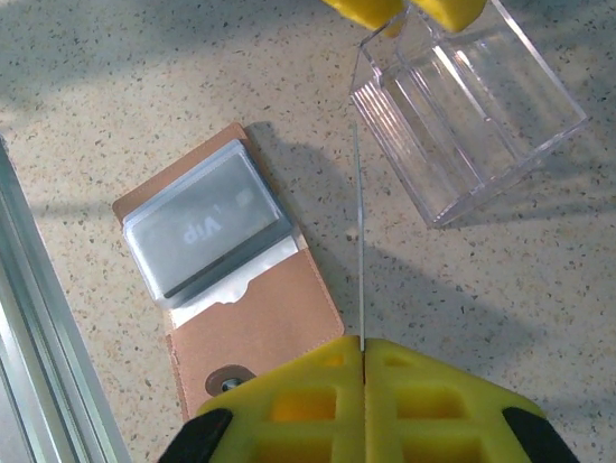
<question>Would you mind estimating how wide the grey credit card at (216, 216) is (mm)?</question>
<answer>Approximately 96 mm.</answer>
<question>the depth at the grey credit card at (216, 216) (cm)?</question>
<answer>It's roughly 27.0 cm from the lens.</answer>
